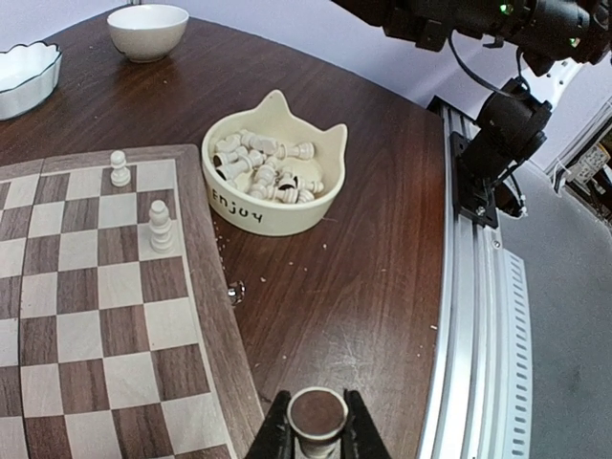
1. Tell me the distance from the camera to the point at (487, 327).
About 27.8 centimeters.
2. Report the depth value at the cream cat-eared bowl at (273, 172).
About 27.5 centimeters.
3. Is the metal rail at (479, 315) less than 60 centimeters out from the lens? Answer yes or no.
Yes.
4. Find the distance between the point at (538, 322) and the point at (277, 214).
About 31.8 centimeters.
